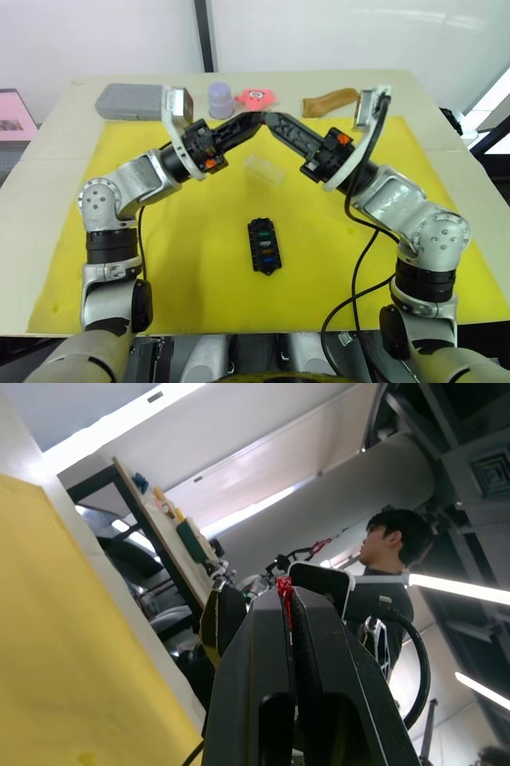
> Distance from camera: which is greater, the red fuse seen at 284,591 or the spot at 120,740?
the spot at 120,740
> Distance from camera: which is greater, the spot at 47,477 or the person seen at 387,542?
the person seen at 387,542
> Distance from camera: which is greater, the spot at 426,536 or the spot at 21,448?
the spot at 426,536
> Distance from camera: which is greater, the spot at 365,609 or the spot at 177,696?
the spot at 177,696
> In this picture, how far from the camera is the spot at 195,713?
~59.4 centimetres
